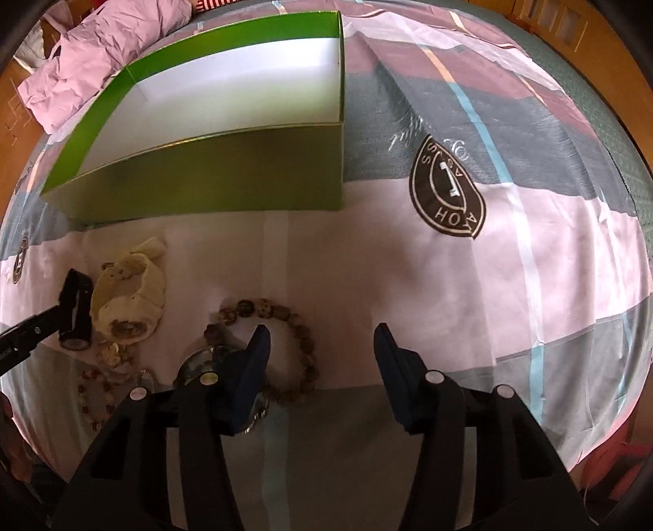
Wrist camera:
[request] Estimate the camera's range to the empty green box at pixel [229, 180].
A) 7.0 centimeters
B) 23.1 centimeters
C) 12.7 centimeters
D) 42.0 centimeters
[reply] C
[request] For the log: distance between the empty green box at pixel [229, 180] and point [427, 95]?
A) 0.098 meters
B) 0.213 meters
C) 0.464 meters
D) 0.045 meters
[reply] B
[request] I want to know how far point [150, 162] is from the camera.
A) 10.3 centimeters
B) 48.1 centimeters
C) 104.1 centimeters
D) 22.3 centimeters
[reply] A
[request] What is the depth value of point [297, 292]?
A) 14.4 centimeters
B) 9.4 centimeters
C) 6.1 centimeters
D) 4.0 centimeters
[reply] A
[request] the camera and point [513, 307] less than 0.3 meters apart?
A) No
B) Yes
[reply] B
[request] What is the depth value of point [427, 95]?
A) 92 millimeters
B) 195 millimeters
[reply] B
